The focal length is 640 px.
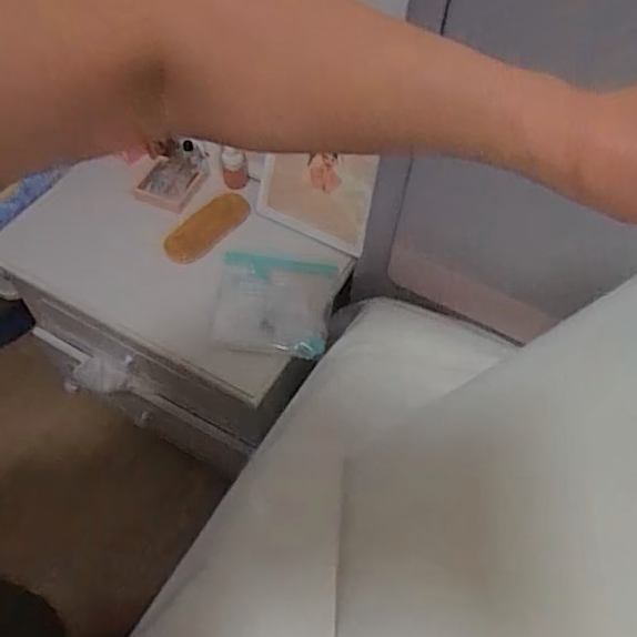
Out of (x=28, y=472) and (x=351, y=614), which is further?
(x=28, y=472)

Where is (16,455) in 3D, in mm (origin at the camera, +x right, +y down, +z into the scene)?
(-589, 267, 1253)

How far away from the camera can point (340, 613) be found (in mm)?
462

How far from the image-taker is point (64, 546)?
1.168 metres

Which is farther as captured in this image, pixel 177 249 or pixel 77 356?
pixel 77 356

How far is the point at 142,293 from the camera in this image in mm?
893

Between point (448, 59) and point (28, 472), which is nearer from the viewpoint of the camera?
point (448, 59)

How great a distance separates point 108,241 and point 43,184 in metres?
0.169

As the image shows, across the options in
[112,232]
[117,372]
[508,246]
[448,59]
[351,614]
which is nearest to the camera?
[448,59]

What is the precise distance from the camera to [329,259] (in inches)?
37.79

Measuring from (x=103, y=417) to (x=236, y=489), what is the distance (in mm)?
647

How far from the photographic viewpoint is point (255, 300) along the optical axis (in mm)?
911

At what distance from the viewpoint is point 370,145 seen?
1.048 feet

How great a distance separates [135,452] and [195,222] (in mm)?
537

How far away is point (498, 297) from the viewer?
79.8cm

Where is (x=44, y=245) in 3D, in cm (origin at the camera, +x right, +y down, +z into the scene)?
(-40.0, -10.6, 94.1)

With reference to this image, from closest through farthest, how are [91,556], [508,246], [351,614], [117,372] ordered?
[351,614]
[508,246]
[117,372]
[91,556]

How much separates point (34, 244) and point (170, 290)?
220 millimetres

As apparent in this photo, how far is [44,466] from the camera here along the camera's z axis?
1.249m

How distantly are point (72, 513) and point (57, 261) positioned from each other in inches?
21.17

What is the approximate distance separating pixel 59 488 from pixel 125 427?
165 millimetres

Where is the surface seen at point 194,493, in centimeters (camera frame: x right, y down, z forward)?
(-23.7, 33.4, 123.0)

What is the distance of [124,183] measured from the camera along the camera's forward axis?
3.231ft
